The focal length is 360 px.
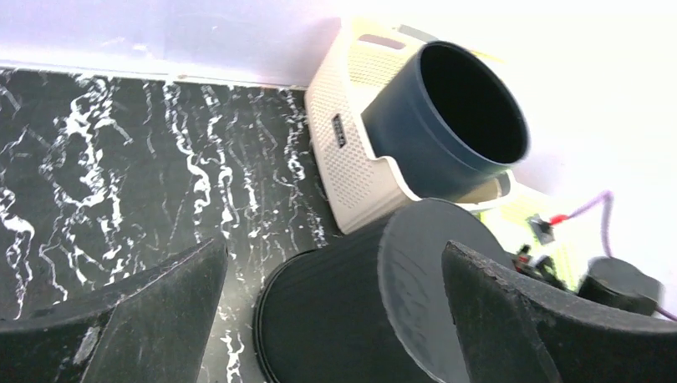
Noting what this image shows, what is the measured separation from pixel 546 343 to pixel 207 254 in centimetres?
10.4

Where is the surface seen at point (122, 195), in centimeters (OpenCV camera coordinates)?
(-29.4, 0.6, 48.7)

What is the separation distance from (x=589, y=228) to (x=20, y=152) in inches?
40.23

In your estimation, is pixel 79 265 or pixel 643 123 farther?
pixel 643 123

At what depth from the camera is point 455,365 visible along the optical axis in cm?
29.7

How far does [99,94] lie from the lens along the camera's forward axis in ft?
1.743

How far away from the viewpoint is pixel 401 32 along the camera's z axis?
2.243 ft

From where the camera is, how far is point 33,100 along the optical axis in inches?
19.01

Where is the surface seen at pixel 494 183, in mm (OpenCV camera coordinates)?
(274, -15, 634)

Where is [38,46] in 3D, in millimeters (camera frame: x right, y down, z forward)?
(-419, -203, 499)

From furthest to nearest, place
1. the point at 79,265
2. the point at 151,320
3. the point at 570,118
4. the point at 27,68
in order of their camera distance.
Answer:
the point at 570,118
the point at 27,68
the point at 79,265
the point at 151,320

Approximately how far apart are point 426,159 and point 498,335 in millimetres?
416

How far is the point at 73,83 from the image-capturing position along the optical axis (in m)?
0.519

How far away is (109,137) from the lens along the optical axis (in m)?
0.512

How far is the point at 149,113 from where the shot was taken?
55.7cm

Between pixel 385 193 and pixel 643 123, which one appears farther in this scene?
pixel 643 123

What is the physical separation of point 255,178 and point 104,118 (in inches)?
9.19

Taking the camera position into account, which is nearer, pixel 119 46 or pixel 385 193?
pixel 385 193

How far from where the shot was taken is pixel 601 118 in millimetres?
762

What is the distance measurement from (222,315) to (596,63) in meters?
0.879

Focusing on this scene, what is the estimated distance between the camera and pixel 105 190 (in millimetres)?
479

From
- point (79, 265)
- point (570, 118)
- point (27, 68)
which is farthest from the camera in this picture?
point (570, 118)

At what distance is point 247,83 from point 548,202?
0.684 metres
